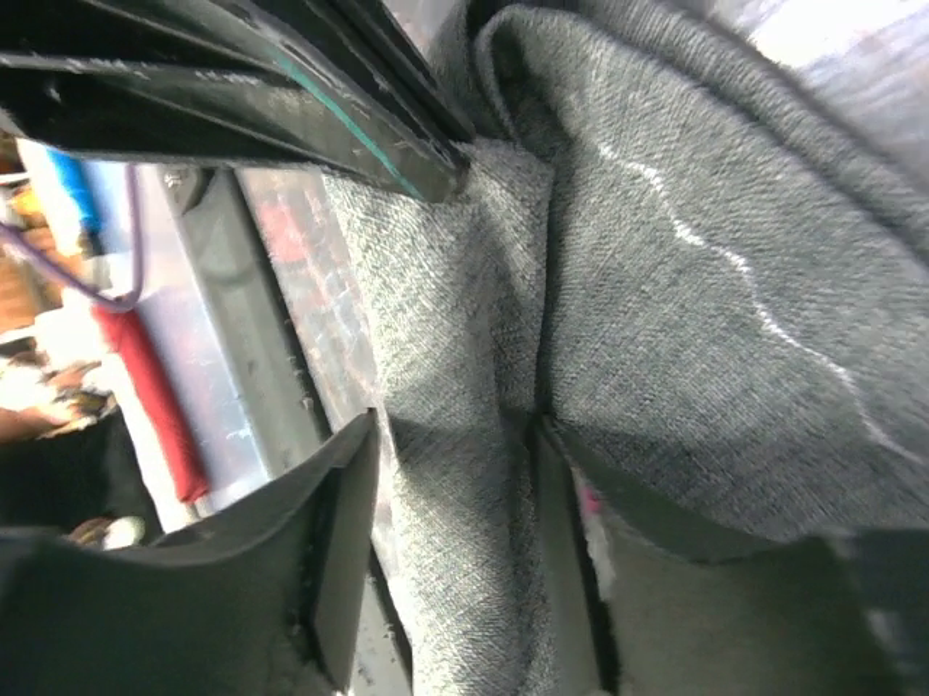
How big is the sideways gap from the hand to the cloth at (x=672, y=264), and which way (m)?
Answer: The off-center distance of the cloth at (x=672, y=264) from the gripper centerline is 0.043 m right.
